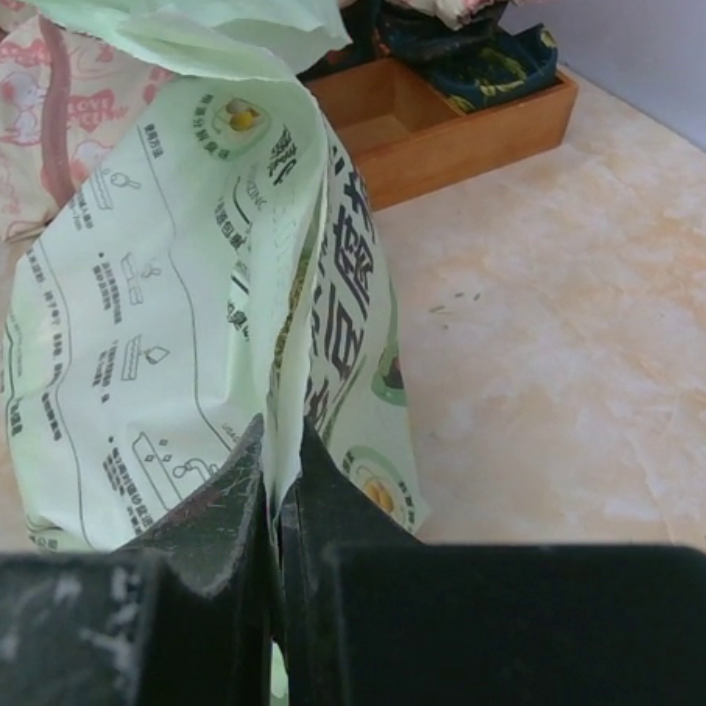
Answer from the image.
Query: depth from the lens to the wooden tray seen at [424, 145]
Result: 16.8 in.
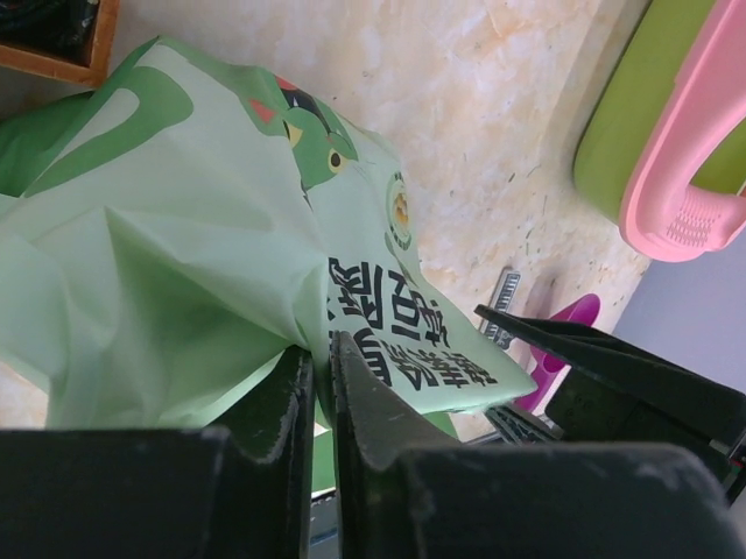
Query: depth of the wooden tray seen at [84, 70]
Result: 7.3 in.
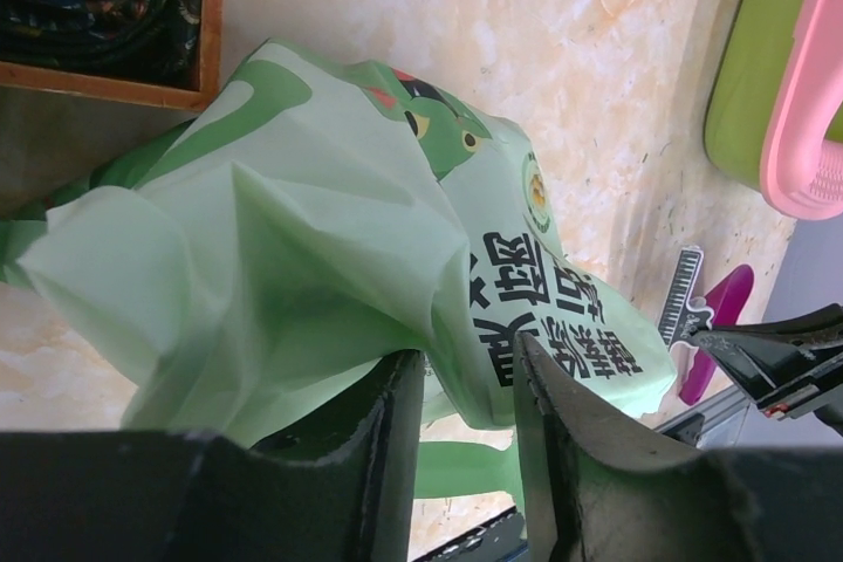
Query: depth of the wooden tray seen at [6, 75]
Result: 5.8 in.
